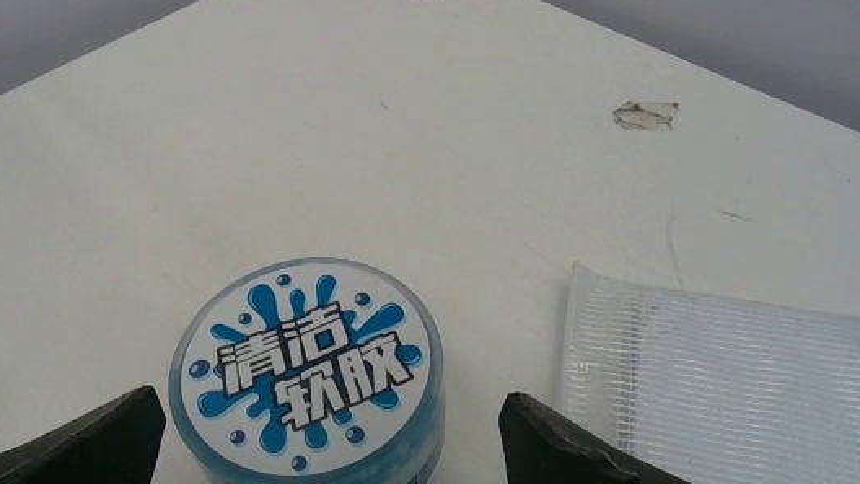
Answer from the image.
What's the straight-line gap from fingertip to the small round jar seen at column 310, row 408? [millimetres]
12 millimetres, roughly.
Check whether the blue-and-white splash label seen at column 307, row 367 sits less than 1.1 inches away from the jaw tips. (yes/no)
yes
